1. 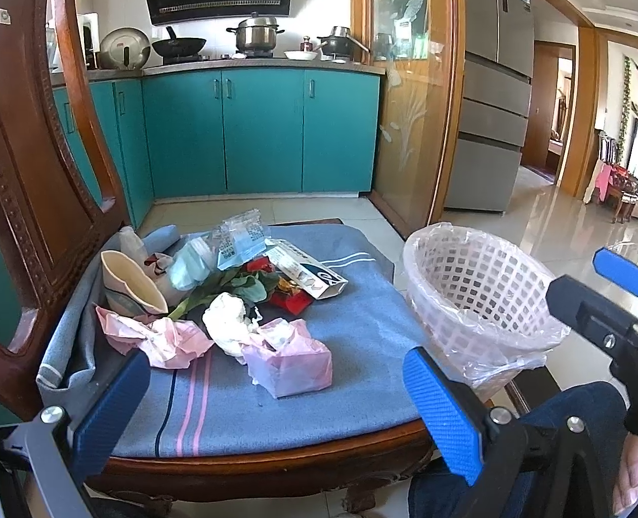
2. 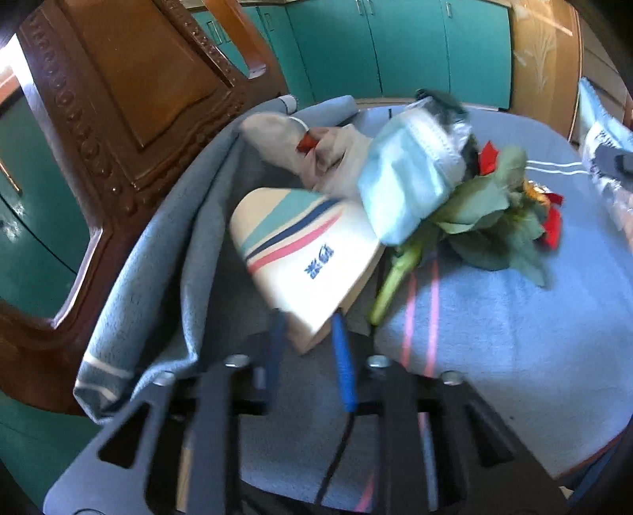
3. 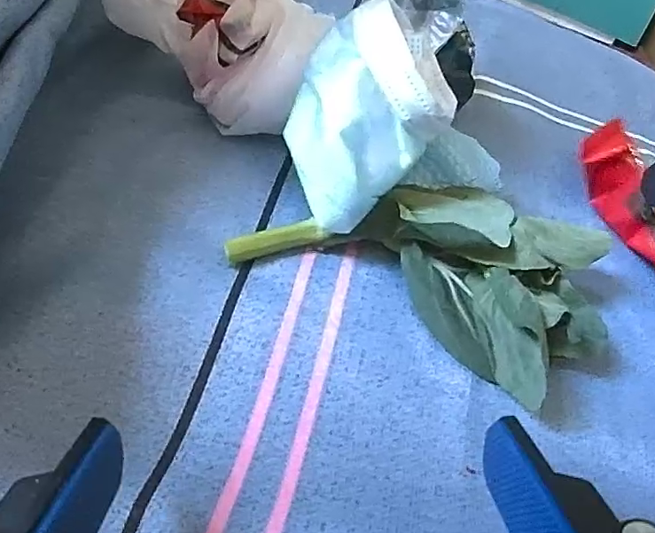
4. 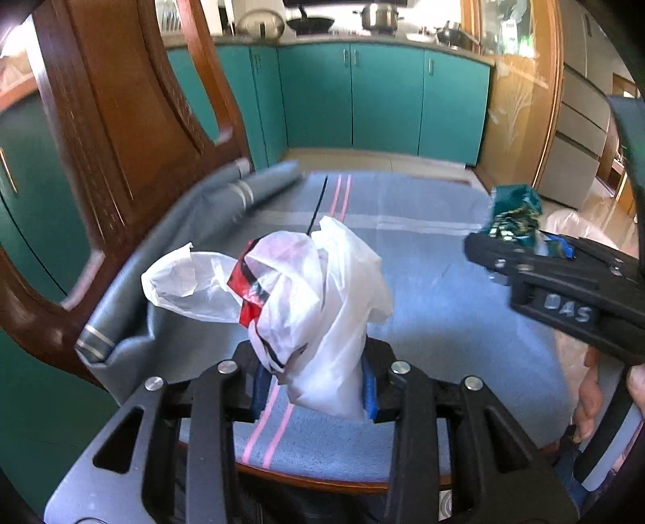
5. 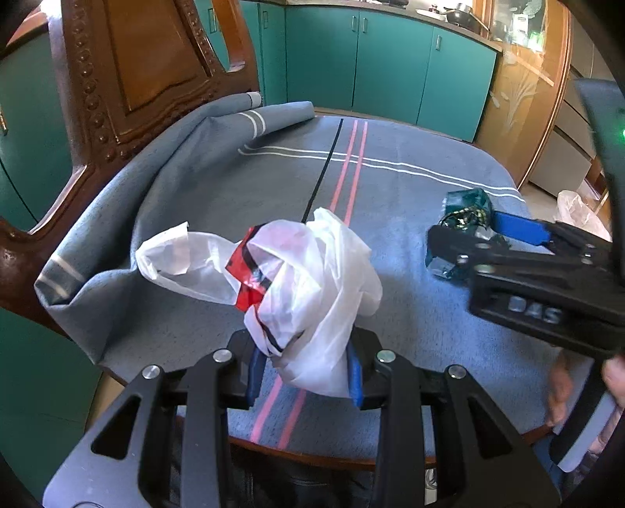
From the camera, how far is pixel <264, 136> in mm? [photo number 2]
roughly 155 millimetres

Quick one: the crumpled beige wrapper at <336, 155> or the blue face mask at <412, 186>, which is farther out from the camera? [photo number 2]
the crumpled beige wrapper

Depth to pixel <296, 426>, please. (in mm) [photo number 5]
roughly 97 millimetres

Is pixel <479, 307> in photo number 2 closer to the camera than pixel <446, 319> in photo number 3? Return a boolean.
true

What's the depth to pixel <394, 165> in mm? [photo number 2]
roughly 98 millimetres

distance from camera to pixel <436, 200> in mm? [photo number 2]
roughly 95 millimetres

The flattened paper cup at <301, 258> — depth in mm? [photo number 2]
roughly 126 millimetres

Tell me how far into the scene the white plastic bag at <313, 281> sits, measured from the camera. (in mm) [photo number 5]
roughly 79 millimetres

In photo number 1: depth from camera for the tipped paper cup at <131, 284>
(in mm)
roughly 283 millimetres

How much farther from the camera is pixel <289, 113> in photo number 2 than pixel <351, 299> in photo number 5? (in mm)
136 millimetres

